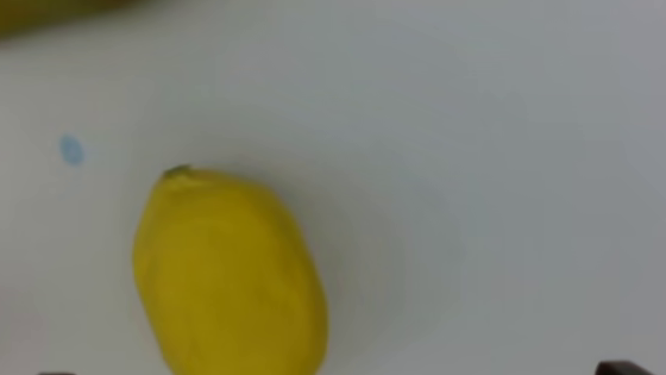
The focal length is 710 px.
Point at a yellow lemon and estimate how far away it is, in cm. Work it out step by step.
Location: (230, 291)
Endpoints: (150, 321), (310, 258)
Apparent size = sqrt((310 - 150)^2 + (321 - 258)^2) = 172 px
Physical size ≈ 5.7 cm
Depth = focal length * physical size / apparent size = 710 * 5.7 / 172 = 23.5 cm
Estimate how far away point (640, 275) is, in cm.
31.2
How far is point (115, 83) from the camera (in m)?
0.28
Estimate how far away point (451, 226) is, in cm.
29.9
